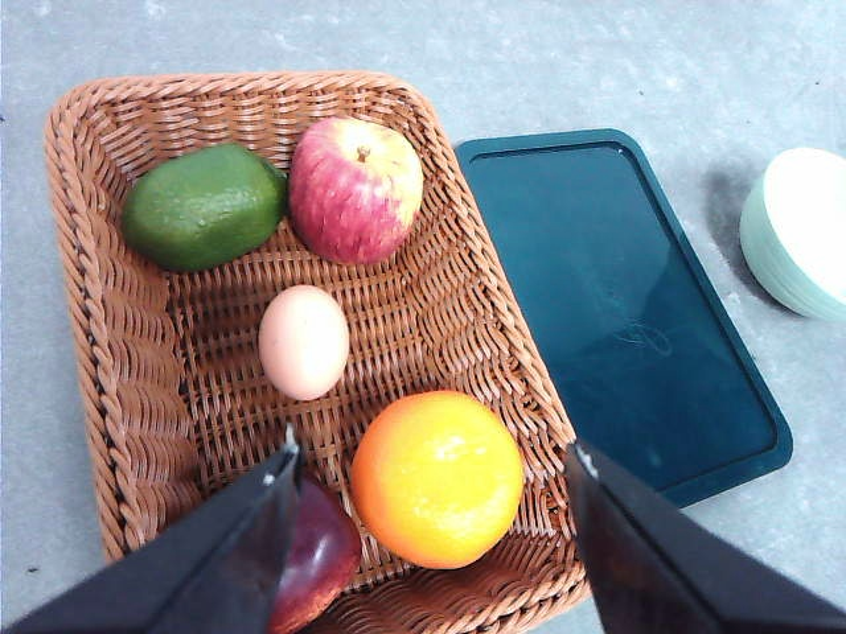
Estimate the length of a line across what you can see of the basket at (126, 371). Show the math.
True size ≈ 19.8 cm
Opposite edges: (82, 390), (525, 323)
Size in the image = √((525 - 82)² + (390 - 323)²) = 448 px
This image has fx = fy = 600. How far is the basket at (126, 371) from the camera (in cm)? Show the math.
Depth = focal length · true size / size in the image = 600 · 19.8 / 448 = 26.5 cm
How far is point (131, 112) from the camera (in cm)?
30.4
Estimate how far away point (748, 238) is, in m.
0.456
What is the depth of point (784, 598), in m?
0.073
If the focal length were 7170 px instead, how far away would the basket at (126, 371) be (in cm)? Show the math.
Depth = focal length · true size / size in the image = 7170 · 19.8 / 448 = 316.9 cm
